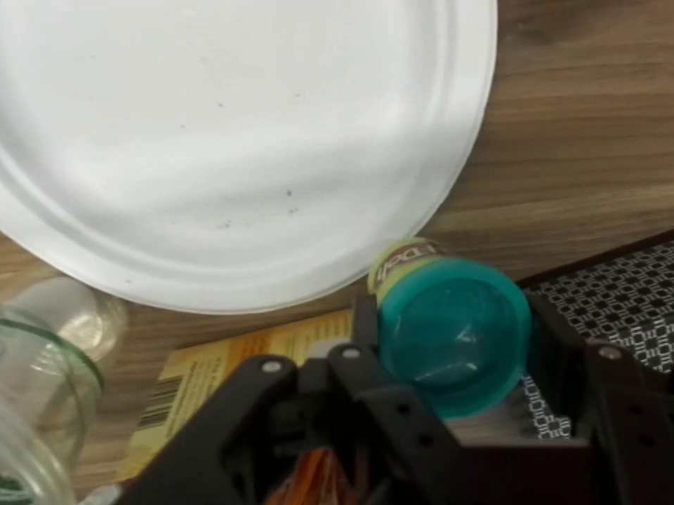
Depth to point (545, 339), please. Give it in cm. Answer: 14.5 centimeters
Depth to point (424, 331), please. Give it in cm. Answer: 15.0 centimeters
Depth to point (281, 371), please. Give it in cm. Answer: 11.5 centimeters
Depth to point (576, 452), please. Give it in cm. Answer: 9.2 centimeters
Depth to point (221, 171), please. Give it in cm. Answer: 22.4 centimeters
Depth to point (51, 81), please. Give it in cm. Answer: 20.9 centimeters
